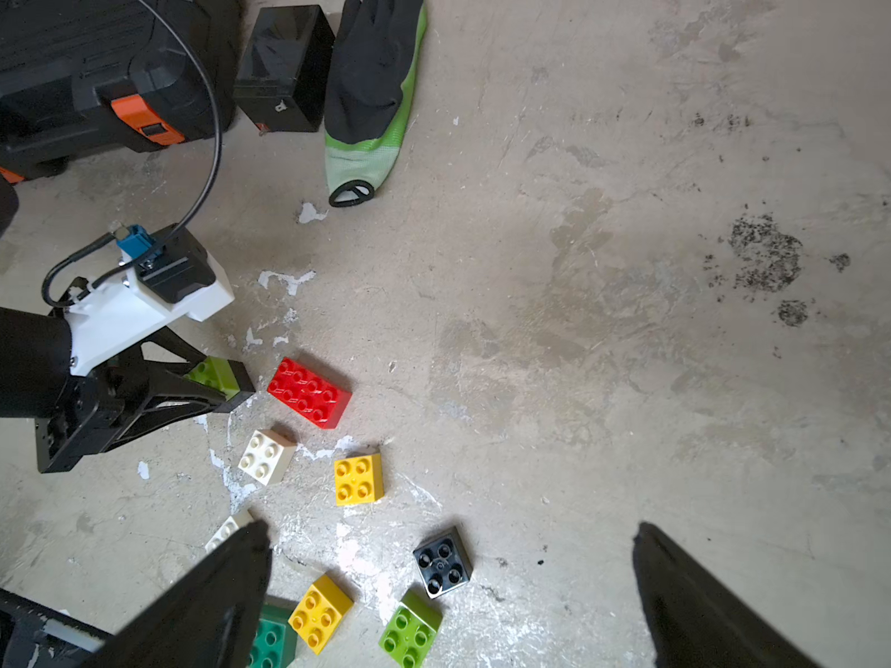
To be horizontally centred in the photo, the small black box near column 280, row 84 would need to move right.
the on-screen vertical direction for getting the small black box near column 280, row 84 to the yellow brick near column 325, row 604 is down
In the camera's frame, moving the glove near column 381, row 29 to where the small black box near column 280, row 84 is takes 8.8 centimeters left, 6.7 centimeters down and 2.5 centimeters back.
